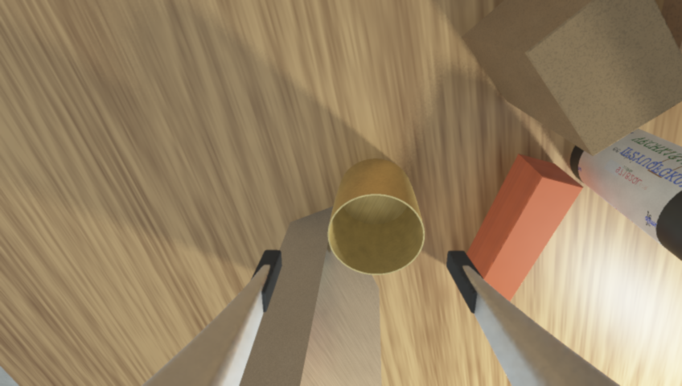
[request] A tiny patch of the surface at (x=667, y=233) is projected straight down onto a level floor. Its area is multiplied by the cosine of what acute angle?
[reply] ~90 deg
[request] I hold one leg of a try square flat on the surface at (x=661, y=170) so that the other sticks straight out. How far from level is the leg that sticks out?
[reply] ~0 deg
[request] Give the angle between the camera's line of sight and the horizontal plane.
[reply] ~63 deg
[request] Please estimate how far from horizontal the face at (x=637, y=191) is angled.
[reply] ~90 deg
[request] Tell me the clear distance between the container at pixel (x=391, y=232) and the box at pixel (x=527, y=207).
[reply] ~0.076 metres
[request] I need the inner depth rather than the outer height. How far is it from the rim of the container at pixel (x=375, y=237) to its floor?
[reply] ~0.075 metres
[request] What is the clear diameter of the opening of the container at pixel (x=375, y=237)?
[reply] ~0.075 metres
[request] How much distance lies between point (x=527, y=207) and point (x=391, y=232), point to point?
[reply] ~0.121 metres
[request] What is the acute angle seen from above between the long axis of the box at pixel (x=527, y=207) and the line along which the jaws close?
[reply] ~76 deg
